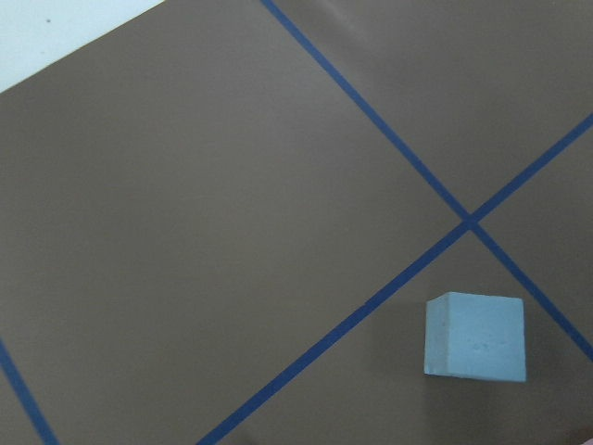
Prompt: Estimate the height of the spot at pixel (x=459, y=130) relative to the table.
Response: Approx. 0.000 m

